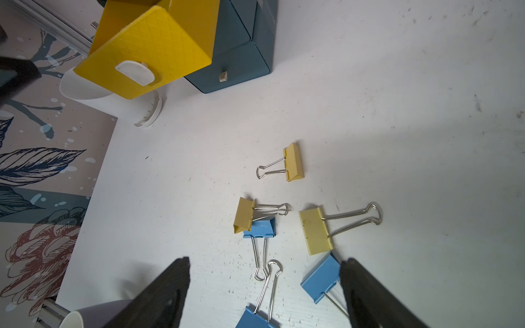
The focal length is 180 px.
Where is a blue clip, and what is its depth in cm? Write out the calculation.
Location: (321, 279)
Edge pixels: (308, 293), (338, 262)
Size in pixels = √((338 - 308)² + (293 - 262)²) = 43 px
Actual size ≈ 5.1 cm
Depth = focal length × actual size / size in pixels = 180 × 5.1 / 43 = 21.3 cm
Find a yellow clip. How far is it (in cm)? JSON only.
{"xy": [294, 171], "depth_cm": 27.7}
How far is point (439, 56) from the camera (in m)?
0.25
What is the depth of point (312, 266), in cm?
23.9
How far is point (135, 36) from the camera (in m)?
0.19
